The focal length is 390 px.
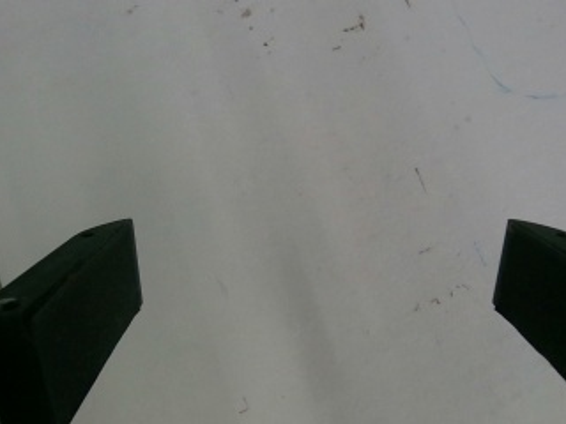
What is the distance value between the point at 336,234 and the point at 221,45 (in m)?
0.127

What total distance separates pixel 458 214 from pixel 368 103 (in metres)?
0.079

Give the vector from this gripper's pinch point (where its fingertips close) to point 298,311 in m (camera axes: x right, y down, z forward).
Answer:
(-0.001, 0.047, 0.093)

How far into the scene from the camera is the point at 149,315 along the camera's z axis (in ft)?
0.674

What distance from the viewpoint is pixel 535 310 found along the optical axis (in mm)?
84

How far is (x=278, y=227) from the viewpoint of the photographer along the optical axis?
21.0 cm

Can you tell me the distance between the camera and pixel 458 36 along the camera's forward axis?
8.71 inches

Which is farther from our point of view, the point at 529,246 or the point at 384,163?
the point at 384,163

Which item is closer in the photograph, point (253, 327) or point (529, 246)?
point (529, 246)

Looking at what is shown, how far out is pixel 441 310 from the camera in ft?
0.673

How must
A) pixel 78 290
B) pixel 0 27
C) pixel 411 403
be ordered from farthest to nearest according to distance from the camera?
pixel 0 27 → pixel 411 403 → pixel 78 290

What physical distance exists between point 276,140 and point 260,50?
0.054 meters

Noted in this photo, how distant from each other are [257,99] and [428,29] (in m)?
0.108

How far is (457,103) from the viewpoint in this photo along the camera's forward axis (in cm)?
21.7

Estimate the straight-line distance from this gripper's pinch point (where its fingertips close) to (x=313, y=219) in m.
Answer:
0.098

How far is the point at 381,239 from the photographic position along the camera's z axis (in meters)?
0.209

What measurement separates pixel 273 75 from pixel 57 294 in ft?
0.600

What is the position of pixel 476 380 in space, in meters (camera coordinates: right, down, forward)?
(0.102, 0.089, 0.201)

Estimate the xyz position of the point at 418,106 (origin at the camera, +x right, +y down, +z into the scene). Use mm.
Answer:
(77, -60, 217)

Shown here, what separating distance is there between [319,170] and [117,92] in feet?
0.404

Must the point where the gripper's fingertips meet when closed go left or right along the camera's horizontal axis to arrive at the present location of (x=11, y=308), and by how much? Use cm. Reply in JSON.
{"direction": "left", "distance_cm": 5.2}

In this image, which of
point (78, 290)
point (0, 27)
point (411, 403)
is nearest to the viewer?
point (78, 290)

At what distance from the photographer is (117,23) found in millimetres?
223

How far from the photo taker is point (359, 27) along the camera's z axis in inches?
8.74

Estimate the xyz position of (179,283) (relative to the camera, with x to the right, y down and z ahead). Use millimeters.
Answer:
(-56, 39, 207)

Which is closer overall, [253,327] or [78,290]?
[78,290]

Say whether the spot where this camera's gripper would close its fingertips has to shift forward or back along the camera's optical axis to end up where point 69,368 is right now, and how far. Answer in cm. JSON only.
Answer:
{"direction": "back", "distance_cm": 4.5}
